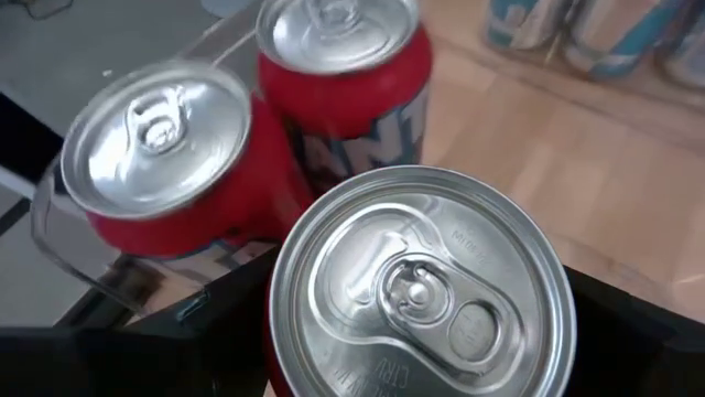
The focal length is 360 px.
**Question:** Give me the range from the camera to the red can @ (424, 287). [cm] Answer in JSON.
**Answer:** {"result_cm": 6}

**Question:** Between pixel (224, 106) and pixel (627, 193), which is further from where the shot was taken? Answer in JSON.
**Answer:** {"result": "pixel (627, 193)"}

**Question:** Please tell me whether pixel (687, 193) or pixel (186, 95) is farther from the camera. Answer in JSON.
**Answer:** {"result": "pixel (687, 193)"}

